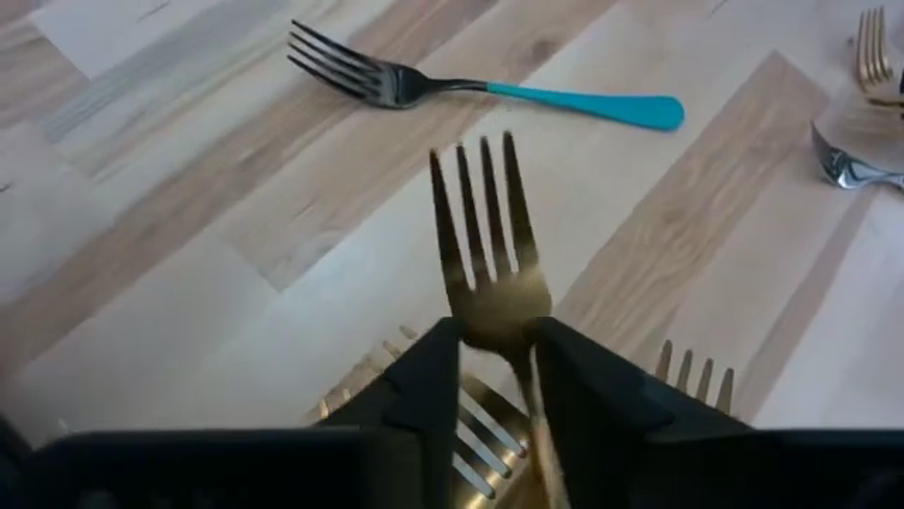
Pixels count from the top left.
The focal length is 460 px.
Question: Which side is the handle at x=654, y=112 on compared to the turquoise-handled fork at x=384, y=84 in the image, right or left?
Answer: Right

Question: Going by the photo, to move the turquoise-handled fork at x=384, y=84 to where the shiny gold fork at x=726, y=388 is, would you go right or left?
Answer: Right

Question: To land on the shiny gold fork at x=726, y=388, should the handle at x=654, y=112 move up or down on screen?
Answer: Down

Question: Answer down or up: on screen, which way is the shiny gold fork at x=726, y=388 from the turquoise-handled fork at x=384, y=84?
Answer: Down

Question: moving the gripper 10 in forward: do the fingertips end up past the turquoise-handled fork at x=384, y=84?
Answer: Yes

